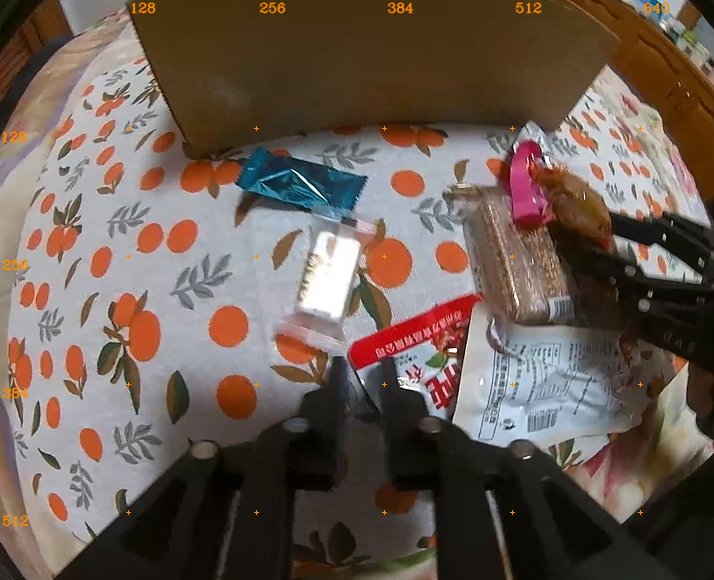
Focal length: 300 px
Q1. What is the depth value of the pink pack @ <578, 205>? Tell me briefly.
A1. About 5.3 inches from the camera.

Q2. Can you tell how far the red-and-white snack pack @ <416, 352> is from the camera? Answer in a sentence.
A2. It's about 5.3 inches away.

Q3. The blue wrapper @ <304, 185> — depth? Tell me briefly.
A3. About 5.9 inches from the camera.

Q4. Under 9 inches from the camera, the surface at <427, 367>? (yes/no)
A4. yes

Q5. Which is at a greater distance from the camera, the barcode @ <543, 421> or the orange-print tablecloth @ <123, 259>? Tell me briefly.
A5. The orange-print tablecloth, by depth.

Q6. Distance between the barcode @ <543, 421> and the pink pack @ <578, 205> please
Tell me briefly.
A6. 4.8 inches

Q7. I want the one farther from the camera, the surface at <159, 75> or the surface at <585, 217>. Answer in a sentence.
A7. The surface at <585, 217> is more distant.

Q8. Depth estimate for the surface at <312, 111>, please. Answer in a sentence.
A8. The camera is 6.3 inches from the surface at <312, 111>.

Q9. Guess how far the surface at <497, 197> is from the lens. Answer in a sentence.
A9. It's 6.0 inches away.

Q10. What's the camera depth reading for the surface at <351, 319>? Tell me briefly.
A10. Roughly 5.7 inches.

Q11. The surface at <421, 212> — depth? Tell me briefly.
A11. Approximately 6.6 inches.

